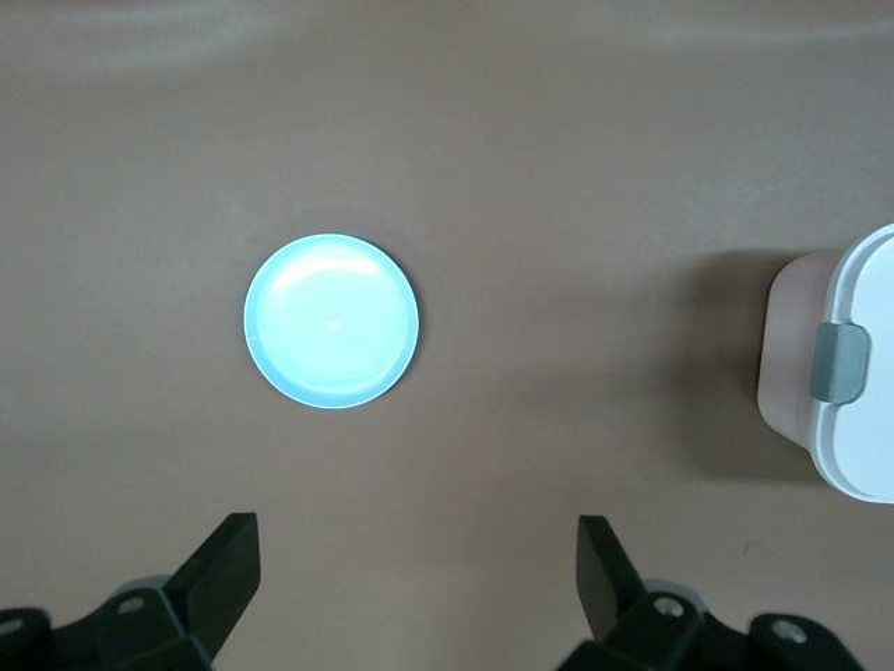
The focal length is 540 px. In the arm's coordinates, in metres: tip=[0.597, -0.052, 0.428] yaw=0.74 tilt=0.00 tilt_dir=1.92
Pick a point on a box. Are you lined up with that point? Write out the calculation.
Box: at (859, 364)
Spot straight below the gripper: (442, 364)
Offset right in the image ≈ 0.343 m
Offset up in the image ≈ 0.016 m
Image right, in the arm's axes = (cos(yaw), sin(yaw)) = (cos(0.74), sin(0.74)) = (0.738, 0.674)
Image up, in the arm's axes = (-sin(yaw), cos(yaw)) = (-0.674, 0.738)
Move = offset right × image right + offset up × image up = 0.343 × (0.738, 0.674) + 0.016 × (-0.674, 0.738) = (0.242, 0.243) m
Goal = tip + move = (0.597, -0.052) + (0.242, 0.243) = (0.839, 0.191) m
Length of the move = √(0.242² + 0.243²) = 0.343 m
Lined up (within 0.02 m)? 0.343 ≥ 0.02, so no
